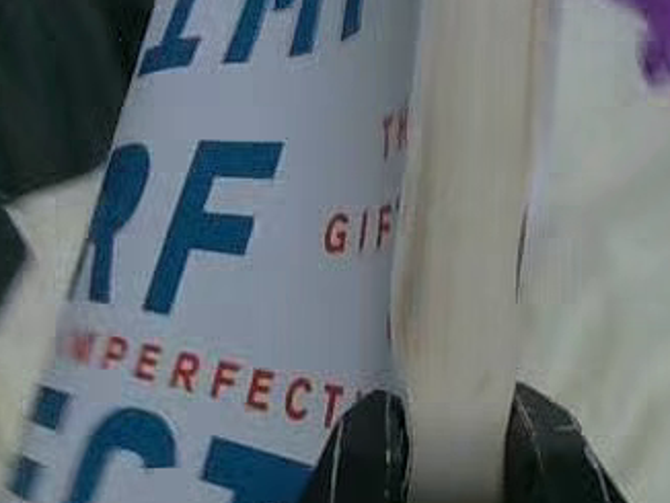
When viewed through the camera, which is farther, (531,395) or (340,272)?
(340,272)

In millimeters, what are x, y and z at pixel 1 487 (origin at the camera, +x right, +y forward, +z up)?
(-84, 217, -60)

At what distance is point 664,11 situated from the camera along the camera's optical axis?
31.2 centimetres

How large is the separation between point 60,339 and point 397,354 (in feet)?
0.464

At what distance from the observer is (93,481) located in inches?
7.26

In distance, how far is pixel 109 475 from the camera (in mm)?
180

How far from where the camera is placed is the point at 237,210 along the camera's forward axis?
0.555 feet

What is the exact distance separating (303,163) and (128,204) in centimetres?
6.2

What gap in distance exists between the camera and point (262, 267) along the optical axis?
0.159 meters

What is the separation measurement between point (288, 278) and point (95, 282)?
0.240ft

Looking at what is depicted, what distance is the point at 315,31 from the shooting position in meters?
0.167

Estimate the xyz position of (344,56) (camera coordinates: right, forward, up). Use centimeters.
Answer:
(0.2, 15.6, 3.6)

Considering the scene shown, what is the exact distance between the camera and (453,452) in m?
0.092

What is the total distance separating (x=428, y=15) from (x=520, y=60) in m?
0.014

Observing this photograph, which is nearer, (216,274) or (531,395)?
(531,395)

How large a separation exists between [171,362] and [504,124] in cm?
8.7

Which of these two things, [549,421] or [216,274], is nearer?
[549,421]

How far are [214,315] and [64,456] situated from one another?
0.064 m

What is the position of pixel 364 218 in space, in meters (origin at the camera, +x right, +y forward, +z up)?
(0.005, 0.143, 0.006)

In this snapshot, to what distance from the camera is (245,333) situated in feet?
0.507

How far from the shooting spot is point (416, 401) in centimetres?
9.3
